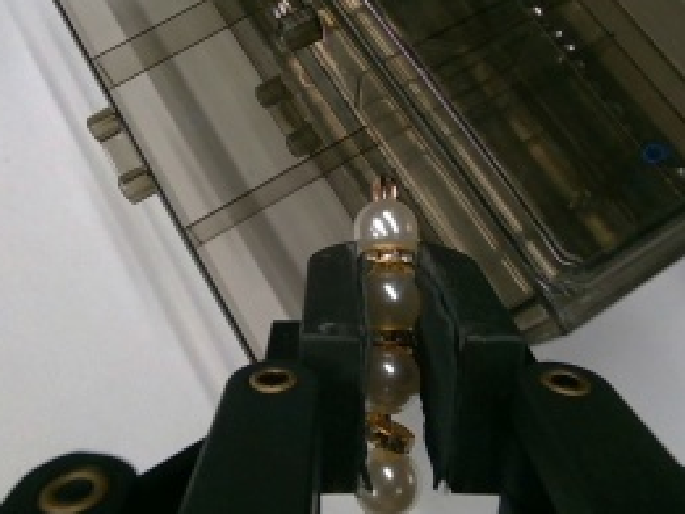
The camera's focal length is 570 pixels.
The distance from the camera to point [434, 124] is 13.0 cm.
Between point [646, 276] and point [169, 339], the one more in the foreground is point [646, 276].
From the camera's viewpoint, the farther of point [229, 43] and point [182, 434] is point [229, 43].
